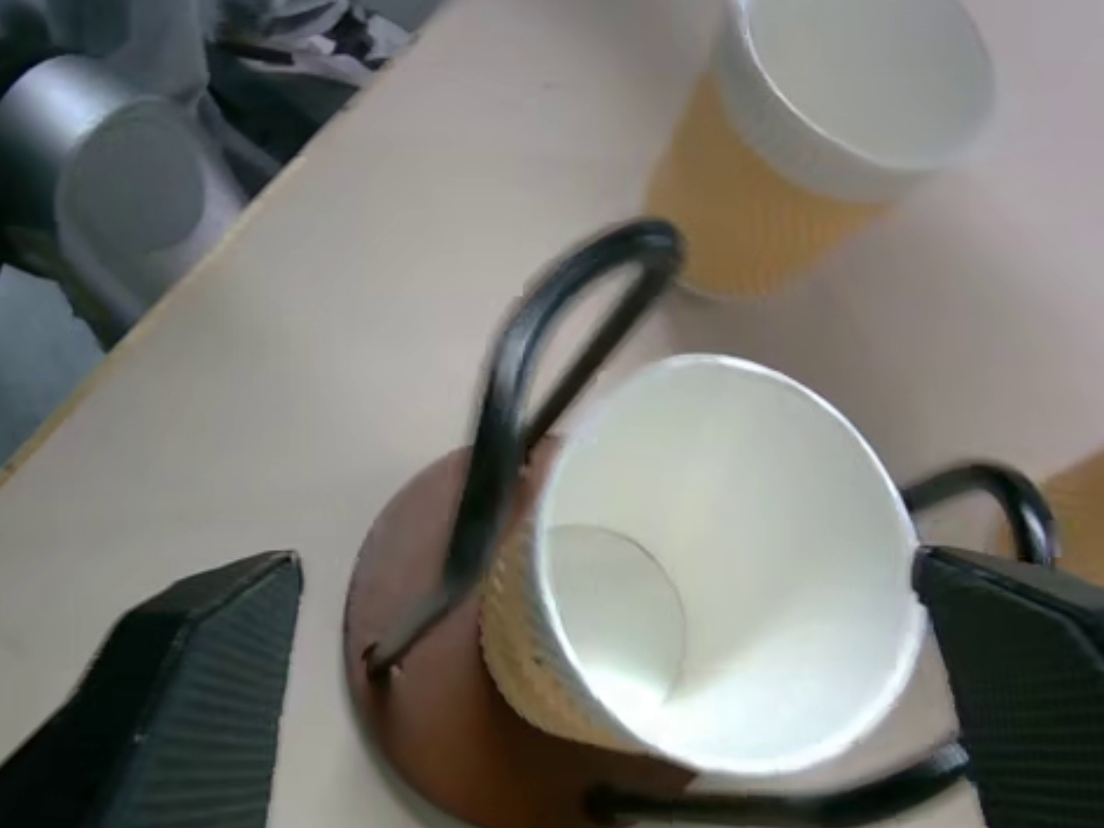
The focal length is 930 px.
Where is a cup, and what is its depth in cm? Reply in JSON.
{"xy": [846, 85], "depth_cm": 24.5}
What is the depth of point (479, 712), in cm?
23.0
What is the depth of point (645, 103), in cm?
32.4
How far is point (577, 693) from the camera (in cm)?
15.8
